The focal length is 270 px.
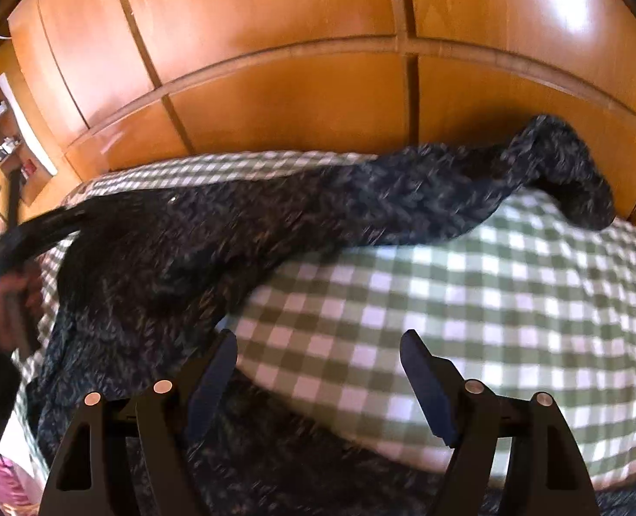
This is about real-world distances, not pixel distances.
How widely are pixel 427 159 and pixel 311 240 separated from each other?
12.4 centimetres

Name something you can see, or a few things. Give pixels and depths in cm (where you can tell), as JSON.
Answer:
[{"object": "wooden wardrobe", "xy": [276, 86], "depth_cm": 30.3}, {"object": "open shelf niche", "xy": [8, 129]}]

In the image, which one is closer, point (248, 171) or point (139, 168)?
point (248, 171)

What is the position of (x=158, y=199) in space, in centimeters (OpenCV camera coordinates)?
(-21.7, -8.1, 31.1)

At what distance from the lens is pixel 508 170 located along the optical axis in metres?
0.183

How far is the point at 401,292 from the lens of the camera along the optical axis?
185 mm

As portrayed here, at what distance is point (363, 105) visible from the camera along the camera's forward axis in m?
0.291

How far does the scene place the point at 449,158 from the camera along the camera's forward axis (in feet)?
0.662

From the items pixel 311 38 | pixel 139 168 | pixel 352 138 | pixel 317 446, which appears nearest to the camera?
pixel 317 446

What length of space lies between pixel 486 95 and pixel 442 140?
0.087 m

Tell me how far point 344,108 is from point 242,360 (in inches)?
12.14

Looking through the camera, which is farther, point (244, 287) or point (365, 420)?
point (244, 287)

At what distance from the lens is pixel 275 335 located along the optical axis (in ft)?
0.599

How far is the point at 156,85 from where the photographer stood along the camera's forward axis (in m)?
0.336

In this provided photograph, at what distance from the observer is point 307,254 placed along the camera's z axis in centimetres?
22.2

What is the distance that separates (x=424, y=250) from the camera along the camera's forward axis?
0.202 meters

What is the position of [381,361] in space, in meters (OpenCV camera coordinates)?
(0.041, 0.066, 0.158)
